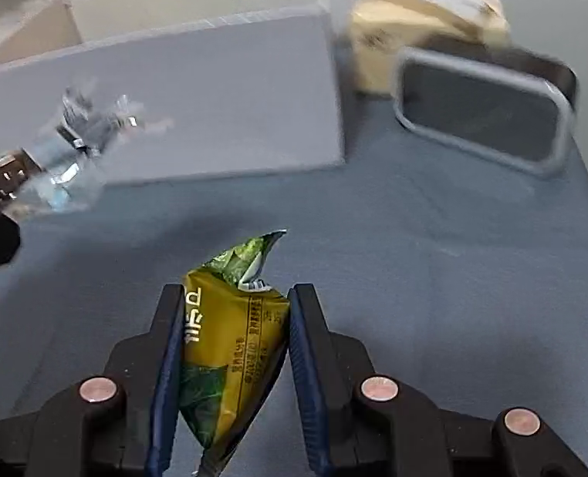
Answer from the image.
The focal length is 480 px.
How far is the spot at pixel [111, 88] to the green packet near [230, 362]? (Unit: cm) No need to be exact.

about 26 centimeters

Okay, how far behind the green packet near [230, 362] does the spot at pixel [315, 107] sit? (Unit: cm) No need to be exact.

about 20 centimeters

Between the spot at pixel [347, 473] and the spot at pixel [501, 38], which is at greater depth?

the spot at pixel [501, 38]

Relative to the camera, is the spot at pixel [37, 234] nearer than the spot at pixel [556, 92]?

no

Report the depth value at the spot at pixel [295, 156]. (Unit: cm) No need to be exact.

about 34 centimeters

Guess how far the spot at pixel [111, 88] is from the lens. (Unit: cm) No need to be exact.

about 30 centimeters

